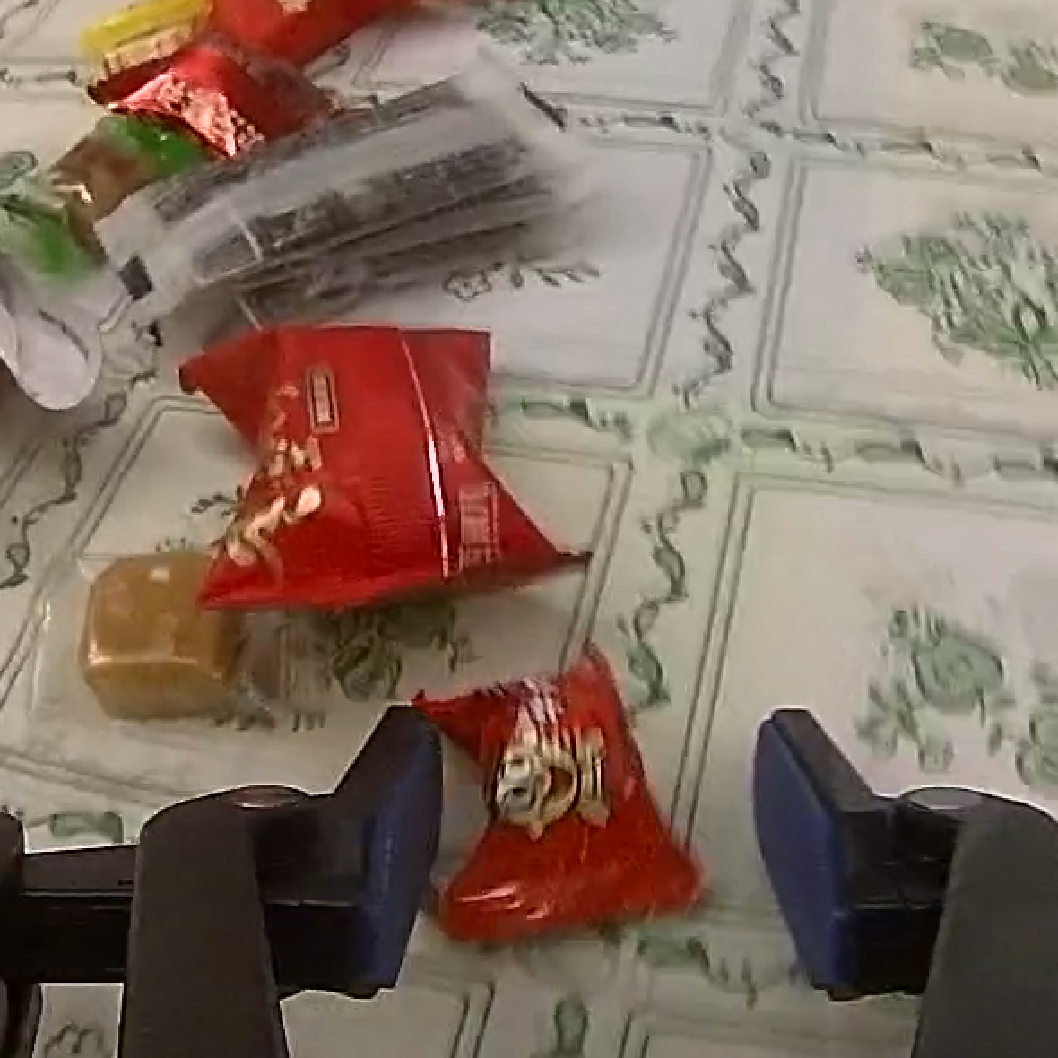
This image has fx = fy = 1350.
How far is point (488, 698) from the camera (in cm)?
16.3
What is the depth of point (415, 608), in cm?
19.2
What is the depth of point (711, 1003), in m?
0.149
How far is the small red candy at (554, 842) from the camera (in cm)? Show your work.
True size ~ 3.2 cm
Edge pixels: (515, 682), (577, 935)
Size in pixels = sqrt((577 - 515)**2 + (935 - 682)**2) = 260 px
Depth = focal length * true size / size in pixels = 1350 * 3.2 / 260 = 16.6 cm
